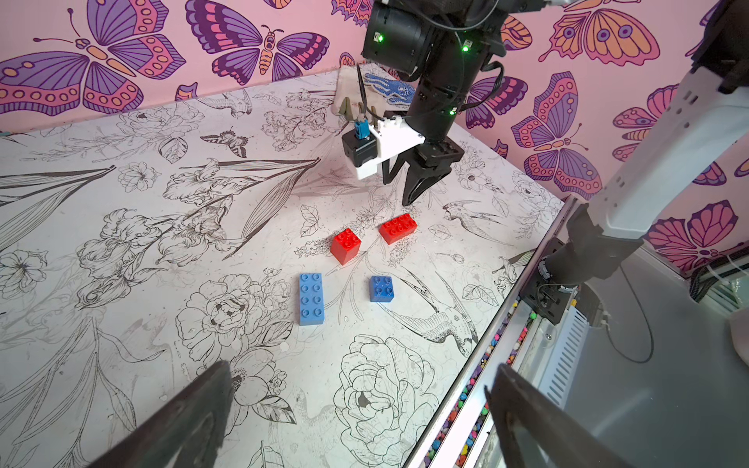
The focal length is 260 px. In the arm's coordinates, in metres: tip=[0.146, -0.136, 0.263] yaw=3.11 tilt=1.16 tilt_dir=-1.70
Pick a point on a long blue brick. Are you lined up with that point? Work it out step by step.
Long blue brick: at (311, 299)
Going straight down, the gripper lands at: (312, 431)
Gap right in the picture ≈ -0.019 m
Gap up in the picture ≈ 0.134 m
Picture right, in the arm's axes = (cos(yaw), sin(yaw)) = (cos(3.11), sin(3.11)) = (-1.000, 0.032)
Picture up, in the arm's axes = (-sin(yaw), cos(yaw)) = (-0.032, -1.000)
Move = gap right · picture right + gap up · picture up = -0.019 · (-1.000, 0.032) + 0.134 · (-0.032, -1.000) = (0.015, -0.135) m
Target = tip + move = (0.146, -0.136) + (0.015, -0.135) = (0.161, -0.271) m
Distance to move = √(0.015² + (-0.135)²) = 0.136 m
Lined up (within 0.02 m)? 0.136 ≥ 0.02, so no
